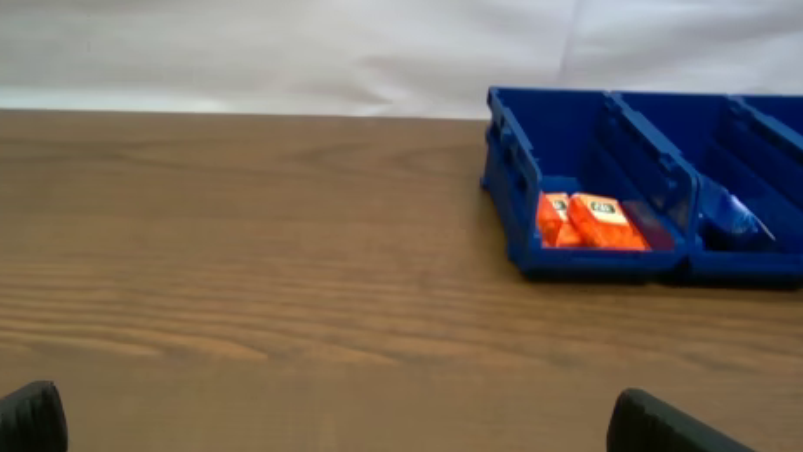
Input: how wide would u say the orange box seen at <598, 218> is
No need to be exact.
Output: around 44 millimetres
